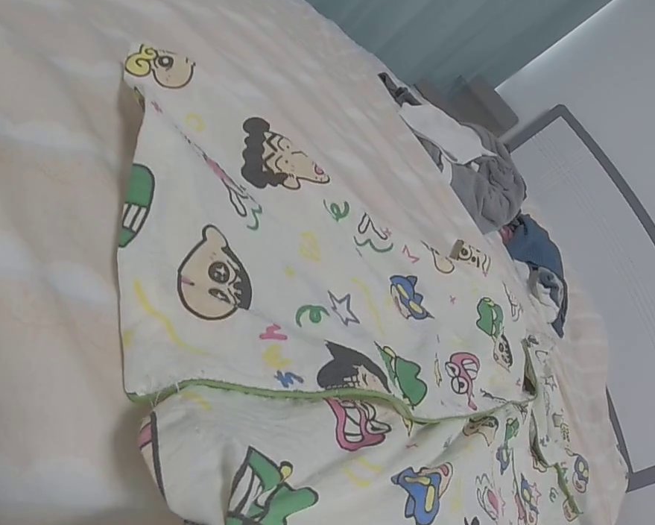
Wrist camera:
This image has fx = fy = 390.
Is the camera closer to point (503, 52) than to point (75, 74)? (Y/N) N
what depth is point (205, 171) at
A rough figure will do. approx. 0.18 m
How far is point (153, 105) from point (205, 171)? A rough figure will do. approx. 0.04 m
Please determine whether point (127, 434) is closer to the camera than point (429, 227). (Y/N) Y
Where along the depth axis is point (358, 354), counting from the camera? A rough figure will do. approx. 0.18 m
